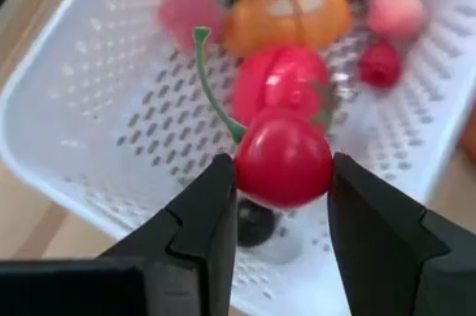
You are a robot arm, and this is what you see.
Can I get the width of the red fruit at x=379, y=64?
[A] 4 mm [B] 7 mm [C] 23 mm [D] 13 mm
C

please estimate depth for the red fruit at x=379, y=64
[A] 230 mm [B] 566 mm [C] 361 mm
A

